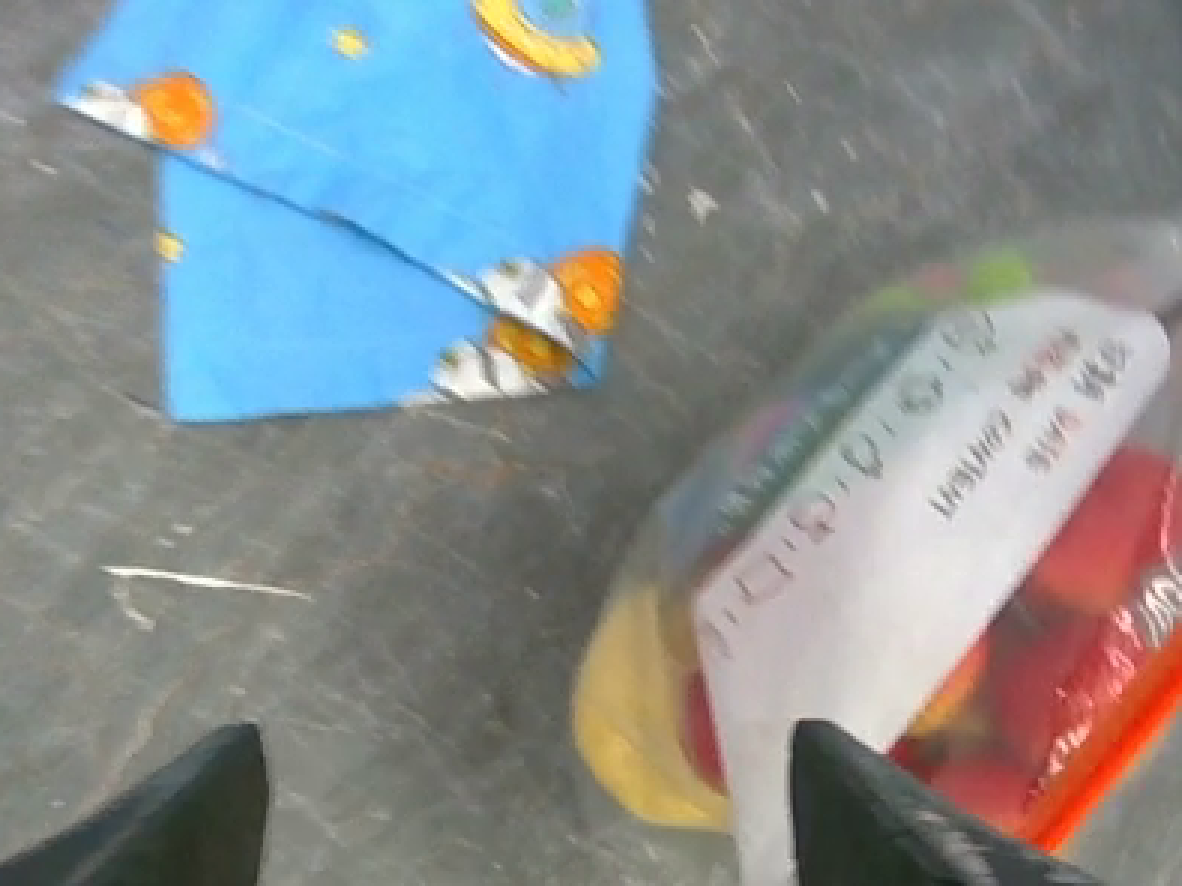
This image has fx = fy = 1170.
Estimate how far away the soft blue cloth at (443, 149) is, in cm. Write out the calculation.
Real size ≈ 17.5 cm
Edges: (166, 149), (641, 149)
Size in the image = 641 − 166 = 475 px
Depth = focal length × real size / size in the image = 1170 × 17.5 / 475 = 43.1 cm
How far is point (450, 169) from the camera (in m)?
0.431
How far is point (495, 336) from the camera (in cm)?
42.1
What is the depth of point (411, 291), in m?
0.421
